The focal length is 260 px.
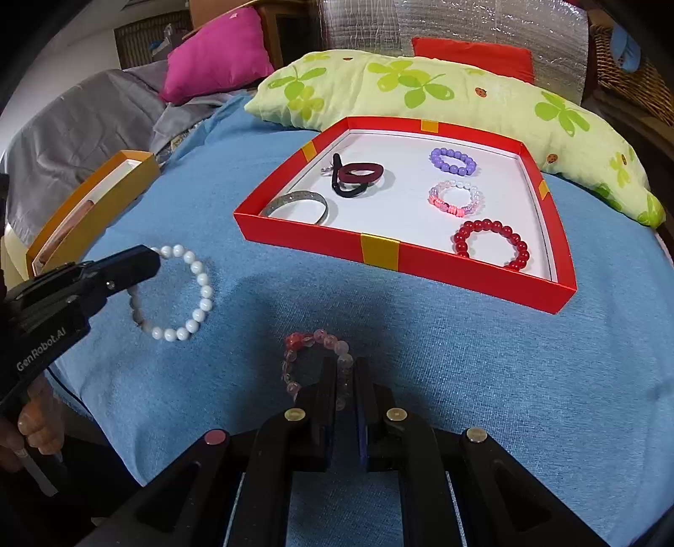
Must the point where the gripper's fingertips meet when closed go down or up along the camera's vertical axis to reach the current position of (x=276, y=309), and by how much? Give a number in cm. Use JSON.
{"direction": "up", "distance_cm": 2.8}

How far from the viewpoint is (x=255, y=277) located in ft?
0.613

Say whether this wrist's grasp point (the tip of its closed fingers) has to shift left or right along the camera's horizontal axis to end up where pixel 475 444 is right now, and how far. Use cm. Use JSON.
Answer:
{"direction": "right", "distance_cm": 4.0}

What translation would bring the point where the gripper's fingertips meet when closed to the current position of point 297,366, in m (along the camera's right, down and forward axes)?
(-0.026, 0.004, 0.014)

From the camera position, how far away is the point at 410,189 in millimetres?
226

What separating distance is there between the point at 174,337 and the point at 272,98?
1.382 ft

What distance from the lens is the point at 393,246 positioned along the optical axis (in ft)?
0.510

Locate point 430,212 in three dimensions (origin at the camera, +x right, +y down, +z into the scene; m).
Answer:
(0.076, -0.072, 0.204)

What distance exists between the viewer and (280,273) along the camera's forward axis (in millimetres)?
186

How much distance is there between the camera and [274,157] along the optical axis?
12.91 inches

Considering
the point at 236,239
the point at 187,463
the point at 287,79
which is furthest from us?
the point at 287,79

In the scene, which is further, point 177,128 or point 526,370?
point 177,128

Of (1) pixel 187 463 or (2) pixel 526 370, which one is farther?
(2) pixel 526 370

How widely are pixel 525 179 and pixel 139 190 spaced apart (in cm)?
65.0

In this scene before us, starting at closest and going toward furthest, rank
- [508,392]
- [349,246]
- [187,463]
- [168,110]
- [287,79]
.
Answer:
[187,463]
[508,392]
[349,246]
[287,79]
[168,110]

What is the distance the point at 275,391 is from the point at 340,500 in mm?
71

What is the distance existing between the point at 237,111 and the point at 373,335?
63.6 cm

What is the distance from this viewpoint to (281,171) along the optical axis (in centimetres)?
24.0

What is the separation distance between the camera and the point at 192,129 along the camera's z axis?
479 mm

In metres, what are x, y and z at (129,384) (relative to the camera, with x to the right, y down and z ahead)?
(-0.168, 0.070, 0.145)

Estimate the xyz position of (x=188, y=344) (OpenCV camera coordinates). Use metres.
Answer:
(-0.109, 0.035, 0.159)

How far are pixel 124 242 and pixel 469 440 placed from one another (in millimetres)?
412

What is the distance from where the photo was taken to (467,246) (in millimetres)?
170

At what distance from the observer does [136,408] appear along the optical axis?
0.135 metres

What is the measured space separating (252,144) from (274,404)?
43.9 centimetres

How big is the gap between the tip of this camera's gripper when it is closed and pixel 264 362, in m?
0.050

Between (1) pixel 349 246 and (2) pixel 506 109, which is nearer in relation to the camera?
(1) pixel 349 246
